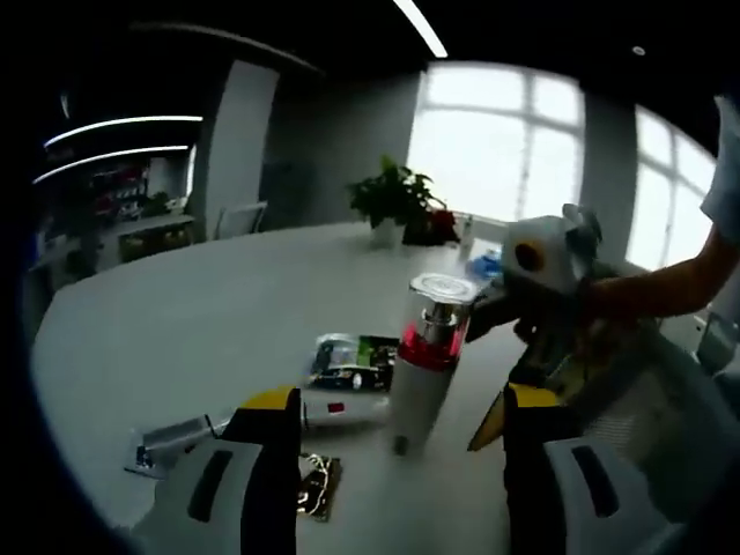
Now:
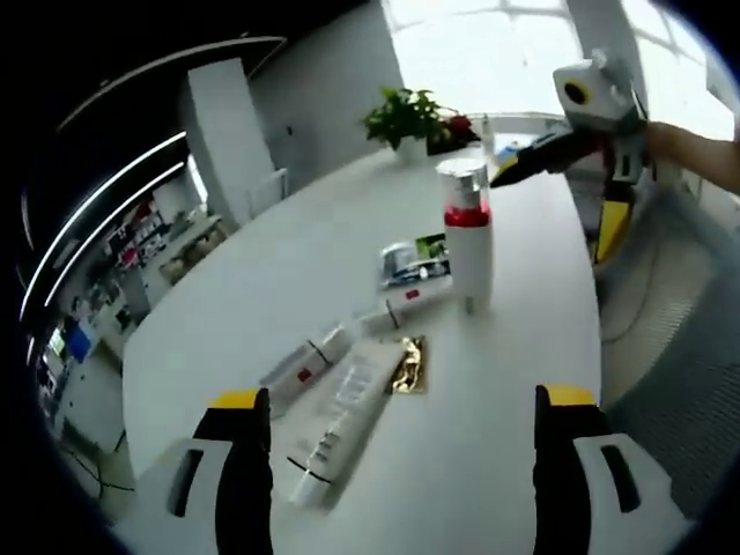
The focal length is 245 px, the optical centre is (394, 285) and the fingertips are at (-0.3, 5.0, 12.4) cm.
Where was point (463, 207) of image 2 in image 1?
[428, 340]
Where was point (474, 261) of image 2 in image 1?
[420, 406]
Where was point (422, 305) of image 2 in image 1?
[344, 423]
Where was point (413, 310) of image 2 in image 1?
[332, 425]
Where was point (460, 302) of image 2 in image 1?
[390, 435]
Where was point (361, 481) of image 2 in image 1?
out of view
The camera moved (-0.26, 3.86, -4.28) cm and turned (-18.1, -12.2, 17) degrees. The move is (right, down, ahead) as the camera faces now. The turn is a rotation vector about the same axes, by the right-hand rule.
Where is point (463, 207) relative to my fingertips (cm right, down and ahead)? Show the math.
In image 1: (428, 340)
Lens distortion: too large to triangulate
Depth ≈ 17.5 cm
Right of the camera ≈ 5.2 cm
Down from the camera ≈ -5.9 cm
From the fingertips = (right, down, depth) − fingertips = (5.2, -5.9, 17.5) − (-0.3, 5.0, 12.4) = (5.5, -10.9, 5.1) cm
Between the fingers? no
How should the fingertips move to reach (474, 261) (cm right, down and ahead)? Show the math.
In image 1: (420, 406)
Lens distortion: too large to triangulate
Depth ≈ 19.6 cm
Right of the camera ≈ 6.6 cm
Down from the camera ≈ -1.9 cm
From the fingertips = (right, down, depth) − fingertips = (6.6, -1.9, 19.6) − (-0.3, 5.0, 12.4) = (6.9, -6.9, 7.2) cm
Between the fingers? no
